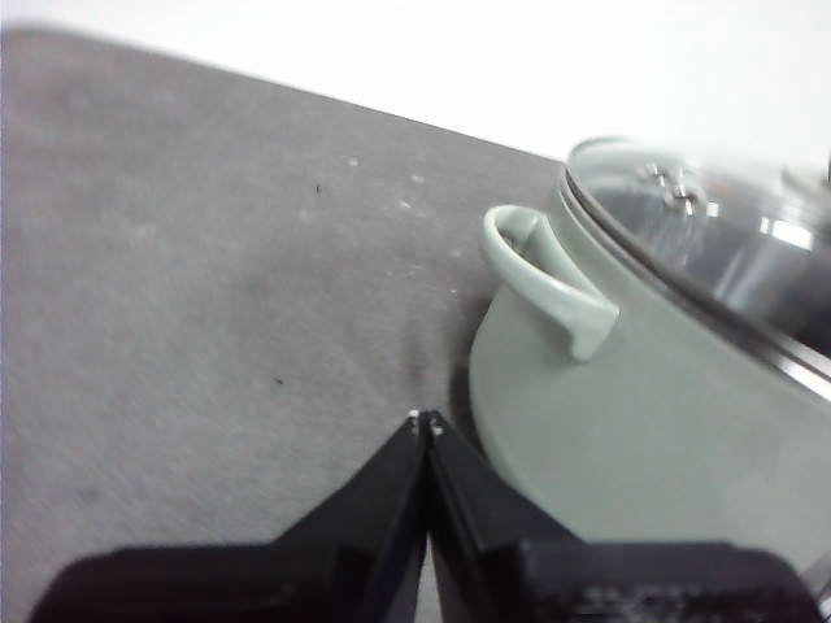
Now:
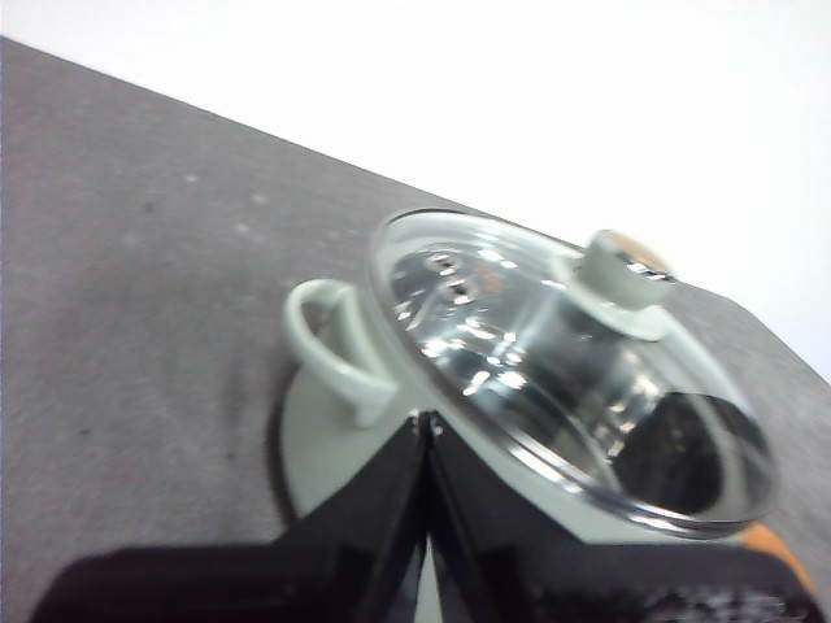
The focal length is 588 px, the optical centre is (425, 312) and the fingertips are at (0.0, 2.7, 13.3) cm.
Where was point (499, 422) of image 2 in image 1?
[766, 336]
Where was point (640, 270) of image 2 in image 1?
out of view
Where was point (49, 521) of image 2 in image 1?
[251, 461]
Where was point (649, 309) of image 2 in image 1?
out of view
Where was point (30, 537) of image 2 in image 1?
[233, 475]
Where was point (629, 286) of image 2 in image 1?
out of view
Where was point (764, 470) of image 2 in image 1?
out of view
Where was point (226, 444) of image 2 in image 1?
[412, 400]
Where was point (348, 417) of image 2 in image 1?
[560, 350]
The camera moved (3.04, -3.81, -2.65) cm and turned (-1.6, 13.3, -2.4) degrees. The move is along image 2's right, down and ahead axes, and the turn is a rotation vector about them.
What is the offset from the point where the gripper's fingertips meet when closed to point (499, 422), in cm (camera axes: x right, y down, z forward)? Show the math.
Same point in image 1: (766, 336)
Lens distortion: small
With the camera's turn undone = (766, 336) rotated by (1.6, -13.3, 2.4) degrees = (602, 328)
Parallax in x = 602 - 499 = 103 px
Pixels from centre = 602 - 425 = 177 px
Depth = (focal length * move right - pixels from centre * move ahead) / parallax = (588 * 3.04 - 177 * (-2.65)) / 103 = (1787.52 - (-469.05)) / 103 = 2256.57 / 103 = 21.9 cm
Right of the camera = (x - centre x) * depth / focal length = (499 - 425) * 21.9 / 588 = 2.8 cm
Down from the camera = (y - centre y) * depth / focal length = (422 - 312) * 21.9 / 588 = 4.1 cm
From the fingertips = (right, down, depth) - fingertips = (2.8, 4.1, 21.9) - (0.0, 2.7, 13.3) = (2.8, 1.4, 8.6) cm
Between the fingers? no
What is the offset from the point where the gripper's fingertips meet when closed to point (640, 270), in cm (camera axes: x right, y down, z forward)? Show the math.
Same point in image 1: out of view, so can't triangulate
Depth ≈ 27.3 cm
Right of the camera = (x - centre x) * depth / focal length = (640 - 425) * 27.3 / 588 = 10.0 cm
Down from the camera = (y - centre y) * depth / focal length = (270 - 312) * 27.3 / 588 = -2.0 cm
From the fingertips = (right, down, depth) - fingertips = (10.0, -2.0, 27.3) - (0.0, 2.7, 13.3) = (10.0, -4.7, 14.0) cm
Between the fingers? no
